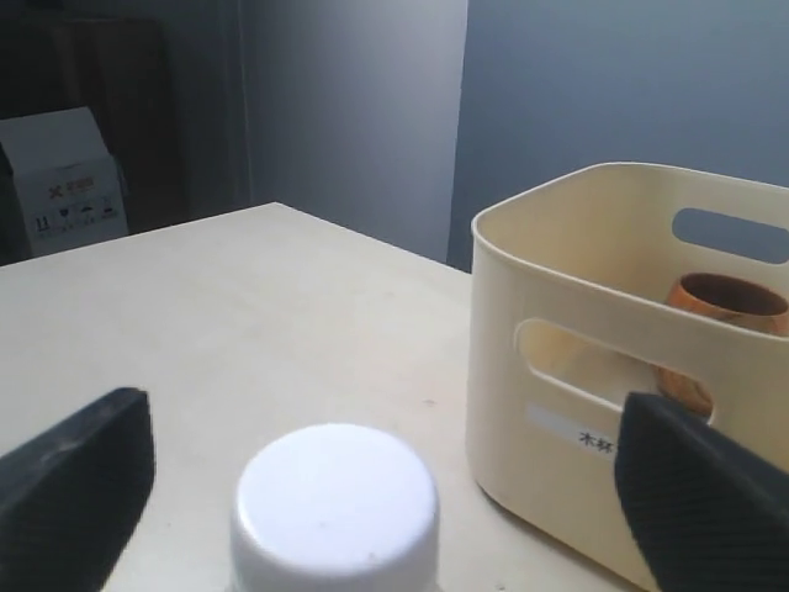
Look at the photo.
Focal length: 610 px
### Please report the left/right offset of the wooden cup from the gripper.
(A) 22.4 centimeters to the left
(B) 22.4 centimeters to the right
(B)

